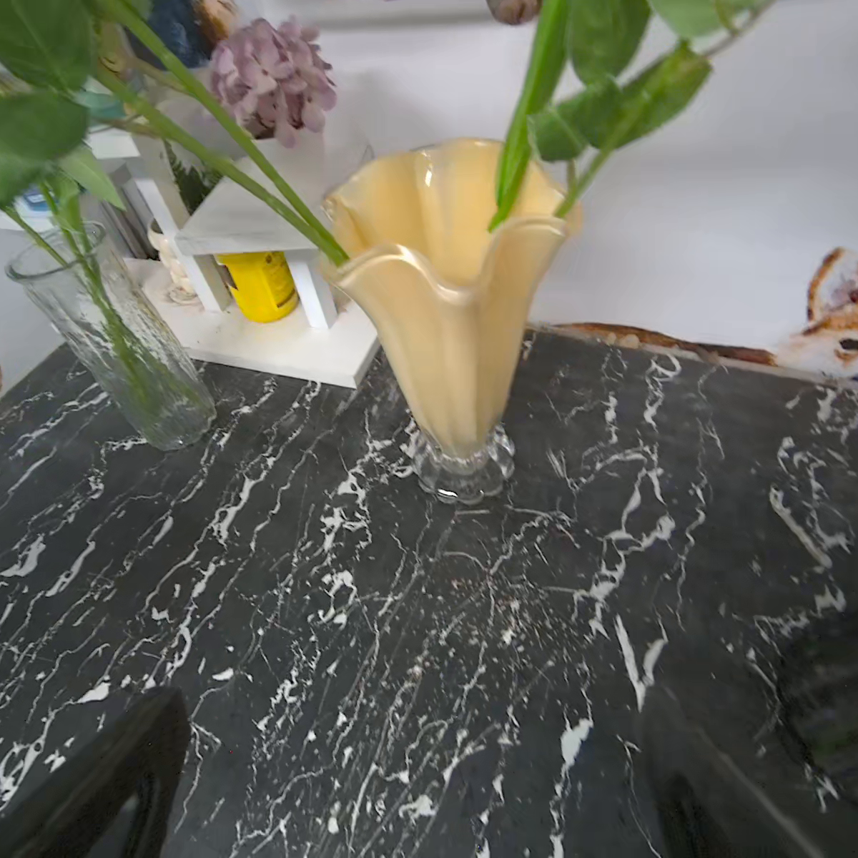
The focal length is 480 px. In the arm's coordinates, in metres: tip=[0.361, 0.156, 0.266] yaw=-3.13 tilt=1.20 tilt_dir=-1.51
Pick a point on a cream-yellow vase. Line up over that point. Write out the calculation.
Cream-yellow vase: pixel (442, 281)
Going straight down, the gripper lands at: (484, 834)
Gap right in the image: about 0.005 m, after correcting for the viewing angle (in raw pixels, the point is left of the landing spot)
Gap up in the image: about 0.180 m
Image right, in the arm's axes = (cos(yaw), sin(yaw)) = (cos(-3.13), sin(-3.13)) = (-1.000, -0.012)
Image up, in the arm's axes = (-sin(yaw), cos(yaw)) = (0.012, -1.000)
Move = gap right * image right + gap up * image up = 0.005 * (-1.000, -0.012) + 0.180 * (0.012, -1.000) = (-0.003, -0.180) m
Goal = tip + move = (0.361, 0.156) + (-0.003, -0.180) = (0.358, -0.024) m
Length of the move = sqrt((-0.003)^2 + (-0.180)^2) = 0.180 m
Already lined up (within 0.02 m)? 0.180 >= 0.02, so no
